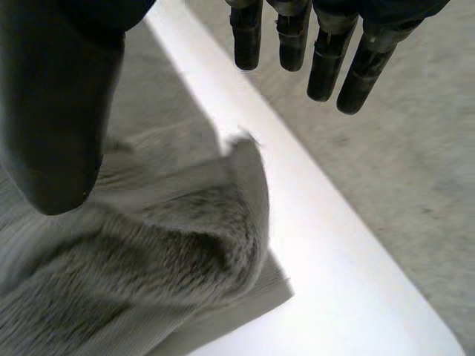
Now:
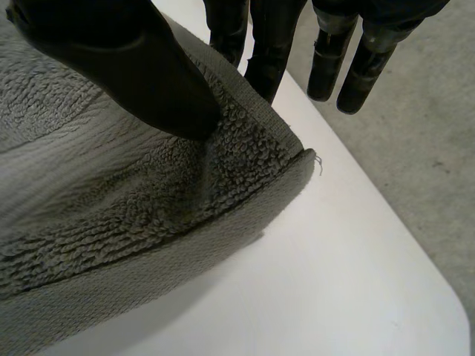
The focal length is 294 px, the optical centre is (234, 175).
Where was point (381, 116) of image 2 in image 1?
[373, 166]
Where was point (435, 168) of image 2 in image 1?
[424, 215]
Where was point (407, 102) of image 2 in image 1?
[396, 155]
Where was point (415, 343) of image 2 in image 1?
out of view
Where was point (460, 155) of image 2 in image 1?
[446, 203]
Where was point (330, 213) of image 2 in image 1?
[340, 264]
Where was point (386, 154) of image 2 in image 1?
[379, 201]
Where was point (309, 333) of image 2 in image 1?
out of view
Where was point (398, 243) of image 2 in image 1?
[398, 287]
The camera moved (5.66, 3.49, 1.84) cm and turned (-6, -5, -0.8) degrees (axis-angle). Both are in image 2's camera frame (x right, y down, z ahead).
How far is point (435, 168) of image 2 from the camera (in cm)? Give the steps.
Same point in image 1: (424, 215)
Lens distortion: small
Without the rotation = (424, 215) rotated by (6, 5, 0.8) degrees = (460, 188)
Shift in x = 460 - 435 = 25 px
Pixels from centre = 460 - 234 = 226 px
Depth = (focal length * move right - pixels from centre * move ahead) / shift = (294 * 5.66 - 226 * 1.84) / 25 = (1664.04 - 415.84) / 25 = 1248.2 / 25 = 49.9 cm
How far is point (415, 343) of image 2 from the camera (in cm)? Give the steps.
Same point in image 1: out of view, so can't triangulate
Depth ≈ 35.2 cm
